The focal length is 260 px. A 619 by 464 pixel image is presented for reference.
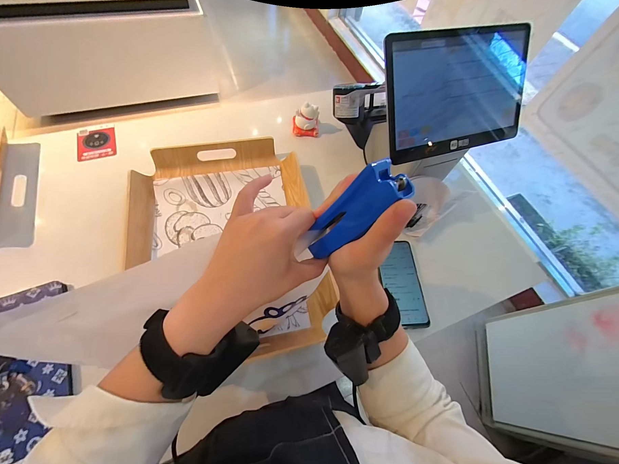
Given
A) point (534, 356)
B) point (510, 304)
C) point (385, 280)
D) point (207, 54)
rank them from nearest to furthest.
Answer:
point (385, 280) < point (534, 356) < point (510, 304) < point (207, 54)

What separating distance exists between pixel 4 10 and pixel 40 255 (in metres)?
1.762

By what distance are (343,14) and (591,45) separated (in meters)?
1.902

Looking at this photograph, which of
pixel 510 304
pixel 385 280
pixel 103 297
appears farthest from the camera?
pixel 510 304

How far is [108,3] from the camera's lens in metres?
1.428

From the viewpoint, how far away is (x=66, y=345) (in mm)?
200

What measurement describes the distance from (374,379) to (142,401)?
0.218m

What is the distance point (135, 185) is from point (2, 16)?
1756 millimetres

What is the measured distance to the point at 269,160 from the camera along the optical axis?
593 millimetres

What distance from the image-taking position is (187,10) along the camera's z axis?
4.889ft

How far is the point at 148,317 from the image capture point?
22.0 cm

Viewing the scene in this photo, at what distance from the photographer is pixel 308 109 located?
23.99 inches

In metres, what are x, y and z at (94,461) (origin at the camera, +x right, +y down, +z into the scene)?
(-0.140, 0.150, 0.171)

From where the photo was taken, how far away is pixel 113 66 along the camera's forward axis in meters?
1.720

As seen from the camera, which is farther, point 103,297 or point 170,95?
point 170,95

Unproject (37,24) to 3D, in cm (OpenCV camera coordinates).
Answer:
(-145.6, -111.6, 140.2)

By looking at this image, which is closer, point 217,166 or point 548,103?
point 217,166

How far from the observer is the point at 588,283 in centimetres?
140.0

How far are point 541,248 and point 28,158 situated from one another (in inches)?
77.81

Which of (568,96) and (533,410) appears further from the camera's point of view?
(533,410)

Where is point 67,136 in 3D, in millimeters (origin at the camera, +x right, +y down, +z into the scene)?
(-530, -211, 574)

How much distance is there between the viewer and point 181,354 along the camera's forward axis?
0.192 metres

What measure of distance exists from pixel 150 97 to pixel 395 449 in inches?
96.26
